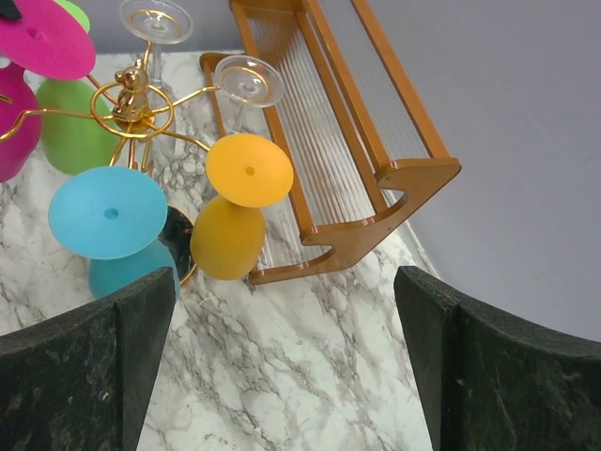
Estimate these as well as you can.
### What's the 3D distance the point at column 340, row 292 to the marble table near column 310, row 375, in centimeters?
~14.7 cm

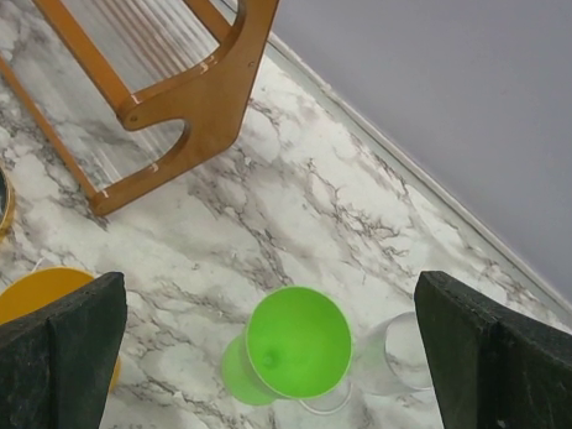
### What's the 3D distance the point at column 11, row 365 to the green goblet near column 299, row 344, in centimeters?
~36.0 cm

